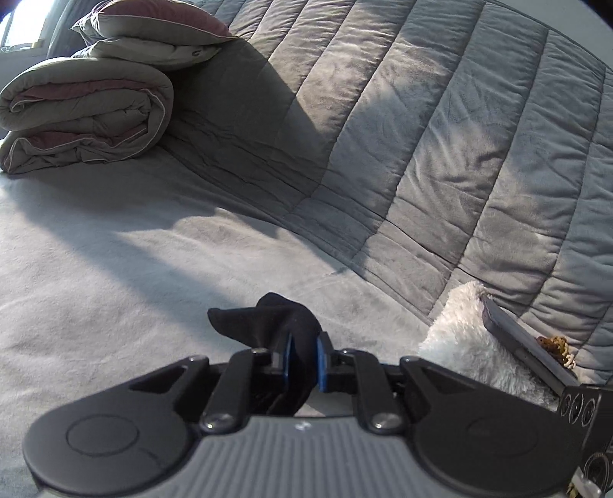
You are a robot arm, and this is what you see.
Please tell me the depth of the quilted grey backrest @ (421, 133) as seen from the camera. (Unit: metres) 0.396 m
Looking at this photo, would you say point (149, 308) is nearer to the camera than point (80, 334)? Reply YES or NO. NO
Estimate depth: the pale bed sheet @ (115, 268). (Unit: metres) 0.285 m
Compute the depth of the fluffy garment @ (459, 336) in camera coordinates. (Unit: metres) 0.250 m
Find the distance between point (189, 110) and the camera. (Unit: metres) 0.679 m
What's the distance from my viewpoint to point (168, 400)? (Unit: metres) 0.068 m
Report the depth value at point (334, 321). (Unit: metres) 0.331 m
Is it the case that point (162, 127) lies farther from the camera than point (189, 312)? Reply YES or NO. YES
